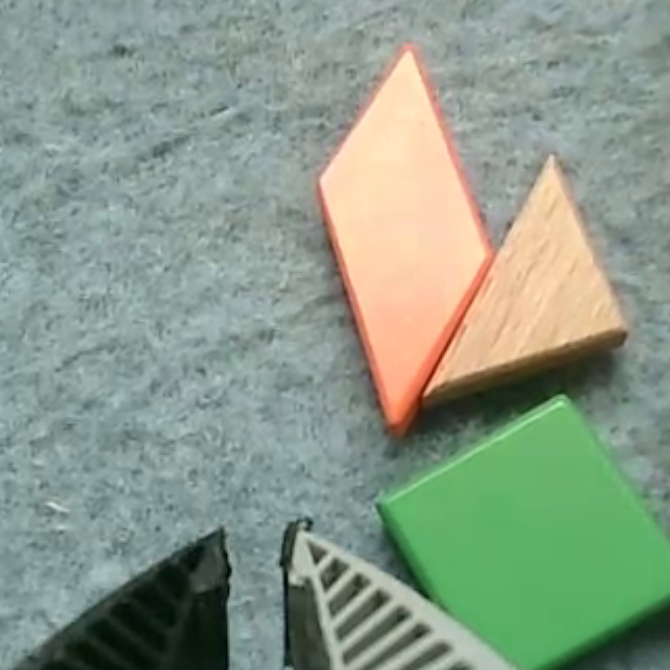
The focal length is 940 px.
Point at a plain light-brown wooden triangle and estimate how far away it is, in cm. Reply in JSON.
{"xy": [541, 312], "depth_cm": 15.3}
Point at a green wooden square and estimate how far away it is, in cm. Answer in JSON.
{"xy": [533, 541], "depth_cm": 14.3}
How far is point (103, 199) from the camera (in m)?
0.188
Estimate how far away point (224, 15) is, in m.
0.196
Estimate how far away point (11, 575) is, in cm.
16.8
